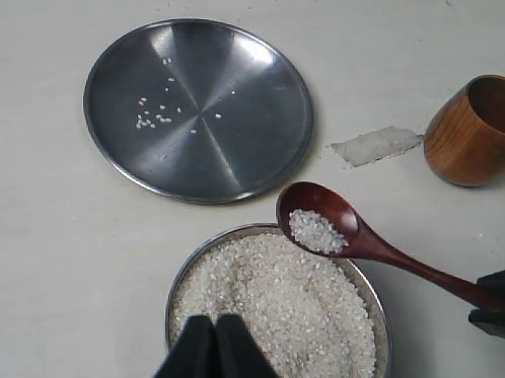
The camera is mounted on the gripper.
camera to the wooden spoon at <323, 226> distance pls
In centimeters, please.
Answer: Approximately 32.4 cm.
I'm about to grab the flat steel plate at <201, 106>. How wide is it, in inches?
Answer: Approximately 8.0 in.
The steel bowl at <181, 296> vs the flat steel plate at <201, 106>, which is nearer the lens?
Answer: The steel bowl.
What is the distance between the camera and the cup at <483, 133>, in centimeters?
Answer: Approximately 39.4 cm.
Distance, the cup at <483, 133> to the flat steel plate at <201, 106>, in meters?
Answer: Approximately 0.231 m.
